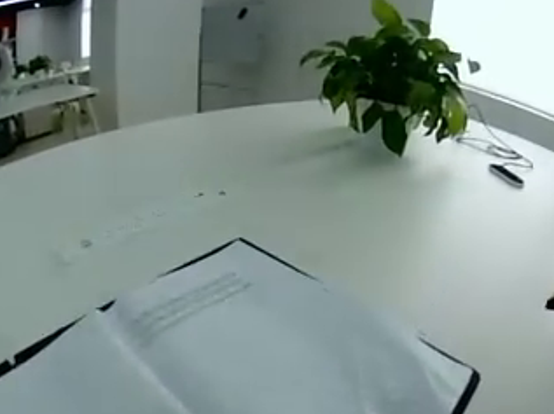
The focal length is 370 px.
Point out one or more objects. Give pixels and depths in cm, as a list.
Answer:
- folder (243, 386): 25.3 cm

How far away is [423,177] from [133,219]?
0.574 m

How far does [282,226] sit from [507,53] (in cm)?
224.2

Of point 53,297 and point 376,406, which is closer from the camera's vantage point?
point 376,406

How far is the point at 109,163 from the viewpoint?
0.726 meters

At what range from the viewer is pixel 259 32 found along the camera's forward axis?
3.004 m

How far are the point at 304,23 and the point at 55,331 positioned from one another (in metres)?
2.936

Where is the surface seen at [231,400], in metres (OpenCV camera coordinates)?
(-0.035, 0.140, 0.240)

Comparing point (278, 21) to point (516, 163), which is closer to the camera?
point (516, 163)

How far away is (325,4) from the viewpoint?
2.553 meters

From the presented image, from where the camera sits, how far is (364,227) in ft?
1.686

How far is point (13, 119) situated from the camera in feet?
11.786

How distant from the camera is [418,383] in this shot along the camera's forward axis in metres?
0.251

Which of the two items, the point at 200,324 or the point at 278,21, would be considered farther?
the point at 278,21

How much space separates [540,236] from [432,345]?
42.2cm

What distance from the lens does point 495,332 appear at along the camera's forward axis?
32.6cm

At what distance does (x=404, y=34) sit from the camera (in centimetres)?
74.2

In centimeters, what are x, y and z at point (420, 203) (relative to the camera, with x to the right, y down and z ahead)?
(24.8, -1.2, 61.1)
